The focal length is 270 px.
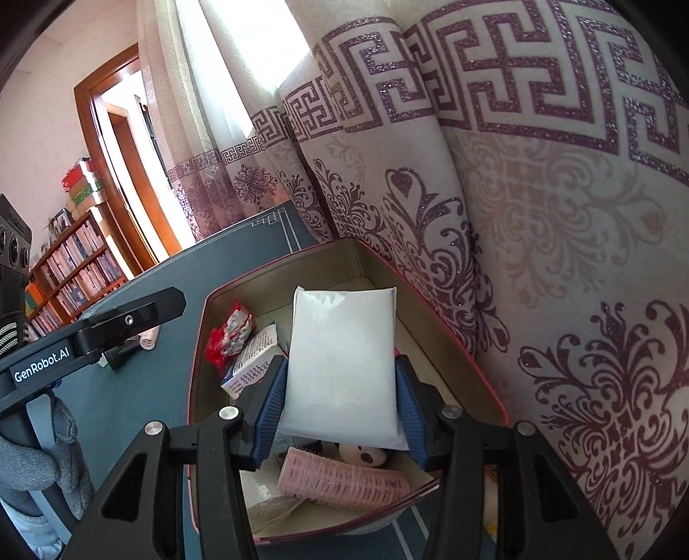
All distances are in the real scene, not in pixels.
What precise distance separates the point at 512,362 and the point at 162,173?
376.1cm

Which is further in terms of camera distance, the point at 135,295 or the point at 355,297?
the point at 135,295

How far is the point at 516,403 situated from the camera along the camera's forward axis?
0.388ft

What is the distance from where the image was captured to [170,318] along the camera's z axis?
0.430ft

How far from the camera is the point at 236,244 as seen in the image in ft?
1.696

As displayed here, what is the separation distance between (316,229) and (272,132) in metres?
0.142

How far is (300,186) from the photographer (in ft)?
1.020

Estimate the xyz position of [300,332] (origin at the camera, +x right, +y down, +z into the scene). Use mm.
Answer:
(-18, 18, 119)

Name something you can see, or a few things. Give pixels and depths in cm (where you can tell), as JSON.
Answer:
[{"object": "white pouch", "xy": [345, 366], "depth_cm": 10.9}, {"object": "red wrapper", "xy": [228, 336]}, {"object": "open red tin", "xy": [429, 329], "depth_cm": 18.1}, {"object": "patterned curtain", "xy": [538, 216], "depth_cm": 6.5}, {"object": "blue table", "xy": [151, 388], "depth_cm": 25.6}]

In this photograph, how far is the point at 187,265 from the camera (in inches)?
20.28

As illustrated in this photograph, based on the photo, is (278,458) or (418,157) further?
(278,458)

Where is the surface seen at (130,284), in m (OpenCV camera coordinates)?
(-0.579, -0.028, 0.562)

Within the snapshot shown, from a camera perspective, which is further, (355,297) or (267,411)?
(355,297)

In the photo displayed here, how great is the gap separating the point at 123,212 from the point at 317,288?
182.0cm

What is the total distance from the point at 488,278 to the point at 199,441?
134 mm

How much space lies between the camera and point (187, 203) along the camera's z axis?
80.4 cm

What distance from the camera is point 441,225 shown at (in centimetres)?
10.8

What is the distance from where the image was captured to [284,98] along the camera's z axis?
0.192 m
